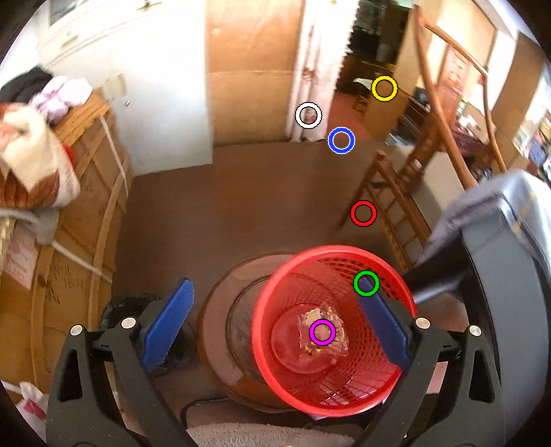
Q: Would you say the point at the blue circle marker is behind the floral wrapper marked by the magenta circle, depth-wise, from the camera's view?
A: Yes.
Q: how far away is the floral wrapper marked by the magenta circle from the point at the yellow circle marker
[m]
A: About 2.149 meters, straight-line.
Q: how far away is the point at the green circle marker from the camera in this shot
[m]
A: I'd estimate 0.102 meters.
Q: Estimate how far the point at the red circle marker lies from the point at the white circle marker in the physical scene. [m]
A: Estimated: 0.816 meters.
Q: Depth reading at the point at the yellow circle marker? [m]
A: 1.558 meters or so.
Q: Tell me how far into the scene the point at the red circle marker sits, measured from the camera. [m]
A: Looks like 1.068 meters.
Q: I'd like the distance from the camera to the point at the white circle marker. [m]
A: About 1.374 meters.
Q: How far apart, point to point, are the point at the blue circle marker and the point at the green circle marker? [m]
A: 1.595 meters or so.
